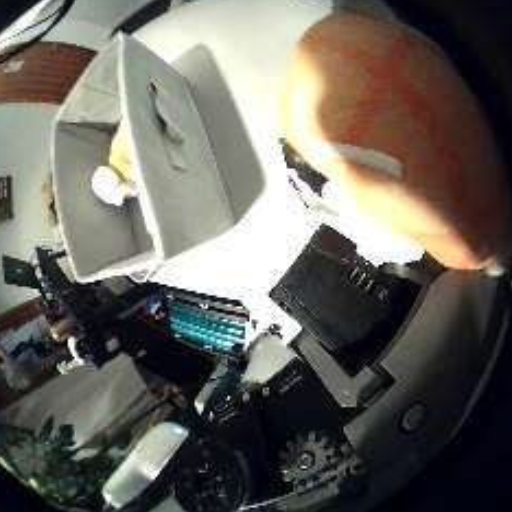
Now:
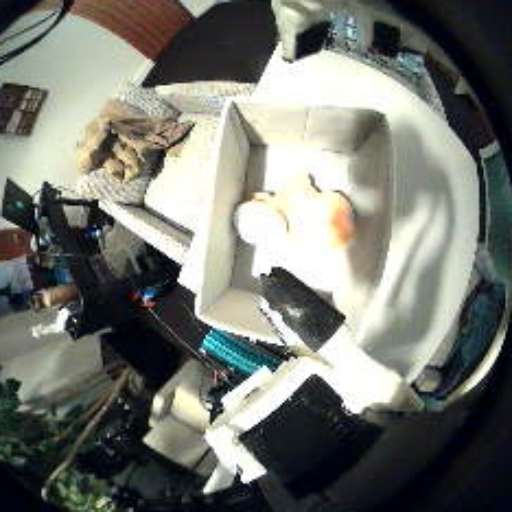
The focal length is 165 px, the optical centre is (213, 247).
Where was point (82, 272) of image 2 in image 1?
[80, 300]
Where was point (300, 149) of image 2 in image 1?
hidden
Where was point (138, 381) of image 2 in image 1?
[180, 393]
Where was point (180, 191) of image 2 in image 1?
hidden
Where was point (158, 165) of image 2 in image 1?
hidden
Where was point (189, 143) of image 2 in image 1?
hidden
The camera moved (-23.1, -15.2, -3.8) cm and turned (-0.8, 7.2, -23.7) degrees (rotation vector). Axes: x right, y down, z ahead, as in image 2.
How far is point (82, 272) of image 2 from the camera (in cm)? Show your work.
In image 1: (80, 300)
Lens distortion: too large to triangulate
Estimated depth ≈ 61.0 cm
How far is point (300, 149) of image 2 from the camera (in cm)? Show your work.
In image 1: hidden, so can't triangulate
Estimated depth ≈ 28.6 cm
